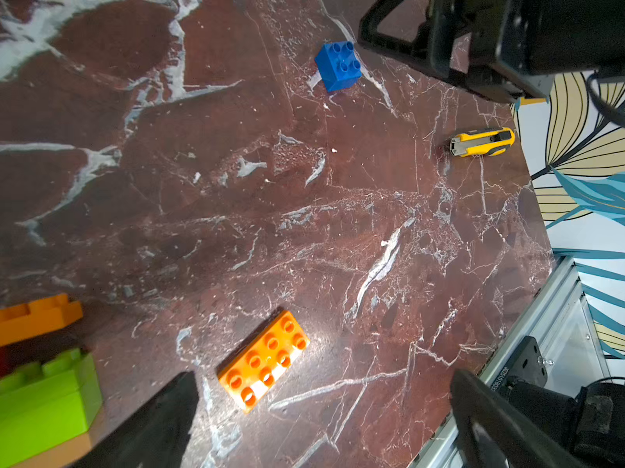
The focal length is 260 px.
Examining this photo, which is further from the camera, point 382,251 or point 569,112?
point 569,112

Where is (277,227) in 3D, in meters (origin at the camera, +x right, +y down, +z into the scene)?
(-0.028, -0.005, 0.217)

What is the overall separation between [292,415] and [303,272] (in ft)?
0.345

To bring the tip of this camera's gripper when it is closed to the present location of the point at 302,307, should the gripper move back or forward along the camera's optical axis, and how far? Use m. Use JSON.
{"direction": "forward", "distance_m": 0.126}

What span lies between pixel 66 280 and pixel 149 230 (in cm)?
4.8

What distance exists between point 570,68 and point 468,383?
0.146 m

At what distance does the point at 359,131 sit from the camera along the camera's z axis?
0.269 meters

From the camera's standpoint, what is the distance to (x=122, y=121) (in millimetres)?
176

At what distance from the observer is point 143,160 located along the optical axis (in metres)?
0.179

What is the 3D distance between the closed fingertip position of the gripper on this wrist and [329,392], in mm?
152

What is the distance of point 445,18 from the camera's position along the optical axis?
12.5cm

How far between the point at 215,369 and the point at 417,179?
0.268 meters

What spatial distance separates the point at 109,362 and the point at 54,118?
0.457ft

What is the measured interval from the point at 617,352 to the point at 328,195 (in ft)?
2.205

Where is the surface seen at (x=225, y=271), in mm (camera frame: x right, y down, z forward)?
(-64, 26, 196)

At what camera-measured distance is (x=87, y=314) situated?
159 millimetres

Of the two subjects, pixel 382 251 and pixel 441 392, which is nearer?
pixel 382 251

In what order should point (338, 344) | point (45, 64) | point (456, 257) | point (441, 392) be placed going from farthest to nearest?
point (456, 257), point (441, 392), point (338, 344), point (45, 64)

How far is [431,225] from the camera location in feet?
1.007

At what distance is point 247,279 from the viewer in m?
0.203

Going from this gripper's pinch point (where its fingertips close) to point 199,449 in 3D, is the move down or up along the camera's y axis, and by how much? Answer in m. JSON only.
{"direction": "down", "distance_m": 0.085}

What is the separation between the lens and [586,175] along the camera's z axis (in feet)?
1.372

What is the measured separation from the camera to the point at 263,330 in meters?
0.202

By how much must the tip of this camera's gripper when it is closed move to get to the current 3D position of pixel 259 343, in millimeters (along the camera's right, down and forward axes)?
(-42, 24, 97)

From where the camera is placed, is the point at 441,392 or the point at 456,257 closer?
the point at 441,392

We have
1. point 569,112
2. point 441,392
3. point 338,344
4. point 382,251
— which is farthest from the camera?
point 569,112

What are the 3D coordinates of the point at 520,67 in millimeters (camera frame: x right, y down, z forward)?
(104, -78, 126)
